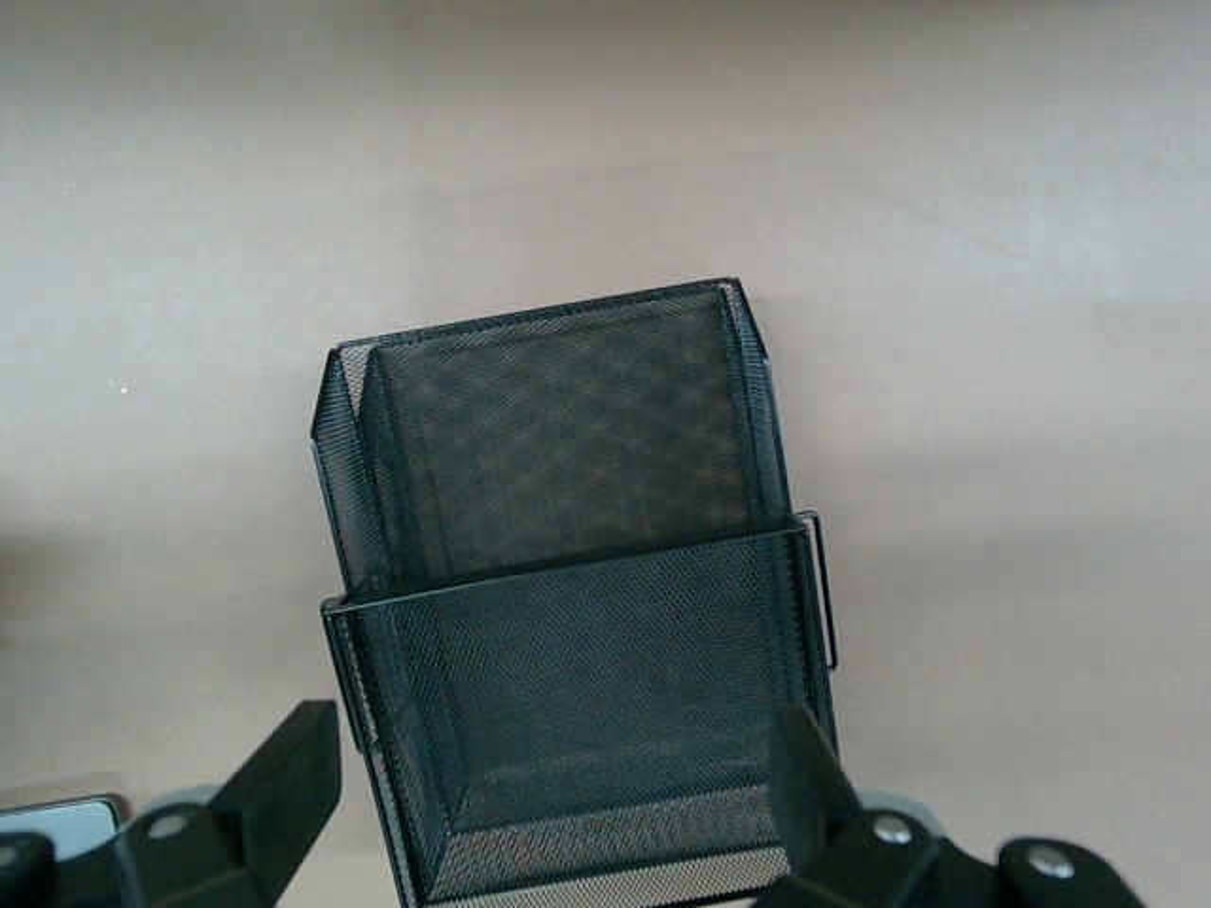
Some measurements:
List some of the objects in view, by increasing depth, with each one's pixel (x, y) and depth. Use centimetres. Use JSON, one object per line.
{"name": "black mesh metal basket", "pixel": [585, 589], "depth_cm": 51.2}
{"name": "smartphone", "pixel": [76, 827], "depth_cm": 53.5}

